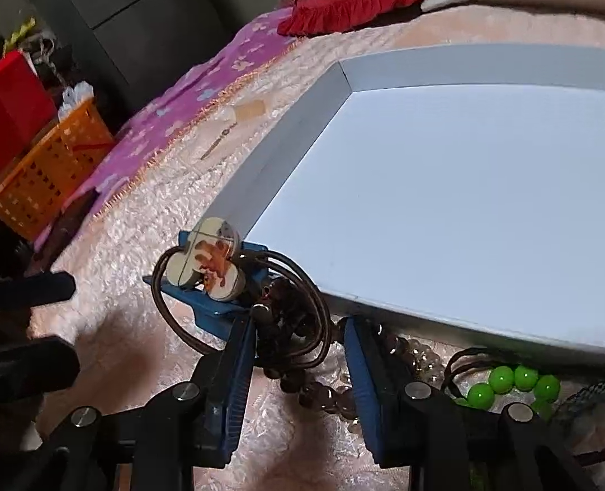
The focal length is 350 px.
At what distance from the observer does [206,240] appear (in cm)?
12.8

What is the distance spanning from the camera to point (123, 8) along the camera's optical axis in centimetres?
96.4

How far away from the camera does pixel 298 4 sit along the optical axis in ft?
1.65

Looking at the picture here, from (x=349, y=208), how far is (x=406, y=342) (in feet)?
0.29

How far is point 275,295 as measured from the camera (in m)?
0.12

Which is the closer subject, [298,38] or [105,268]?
[105,268]

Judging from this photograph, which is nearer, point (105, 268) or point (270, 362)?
point (270, 362)

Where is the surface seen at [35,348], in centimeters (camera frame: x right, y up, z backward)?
(-8.3, -3.3, -8.1)

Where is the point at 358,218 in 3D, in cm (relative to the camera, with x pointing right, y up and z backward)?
(2.9, 1.4, -17.8)

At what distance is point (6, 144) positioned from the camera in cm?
43.2

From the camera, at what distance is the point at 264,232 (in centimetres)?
20.4

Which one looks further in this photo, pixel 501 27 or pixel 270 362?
pixel 501 27

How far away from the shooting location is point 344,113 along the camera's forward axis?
0.26 meters

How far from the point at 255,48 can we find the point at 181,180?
0.44 meters

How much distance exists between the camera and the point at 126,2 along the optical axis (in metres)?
0.96

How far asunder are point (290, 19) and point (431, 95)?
518mm

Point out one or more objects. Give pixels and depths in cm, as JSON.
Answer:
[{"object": "orange basket", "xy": [56, 172], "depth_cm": 50.3}]

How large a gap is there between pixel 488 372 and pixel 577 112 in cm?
17.4
